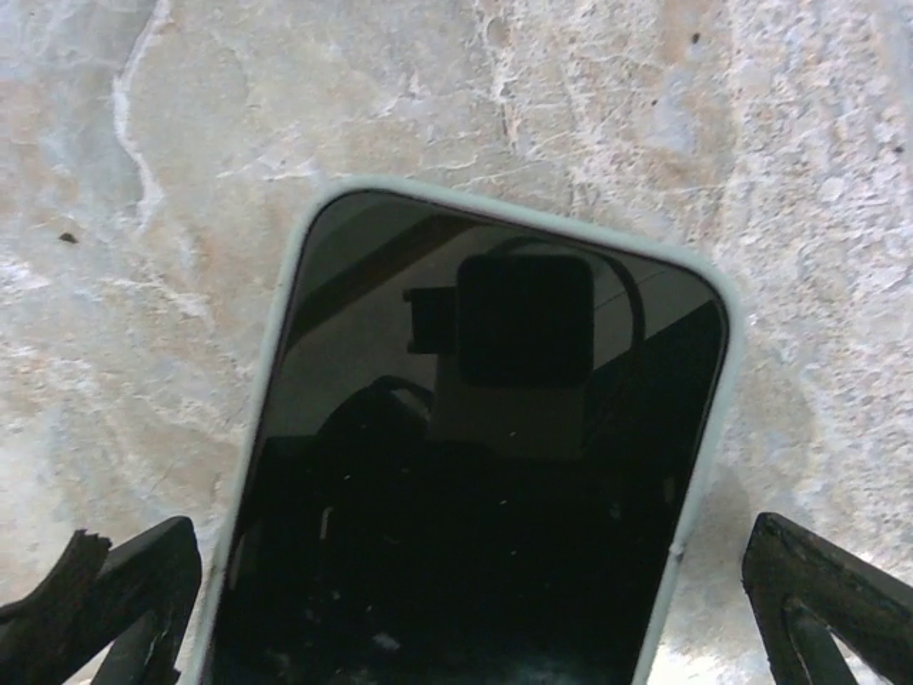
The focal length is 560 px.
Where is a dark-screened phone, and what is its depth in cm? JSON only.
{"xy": [471, 485], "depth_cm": 9.8}
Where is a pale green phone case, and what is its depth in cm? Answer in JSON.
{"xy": [712, 441], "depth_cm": 9.6}
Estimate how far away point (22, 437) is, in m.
0.106
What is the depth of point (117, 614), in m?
0.074
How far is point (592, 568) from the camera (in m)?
0.097
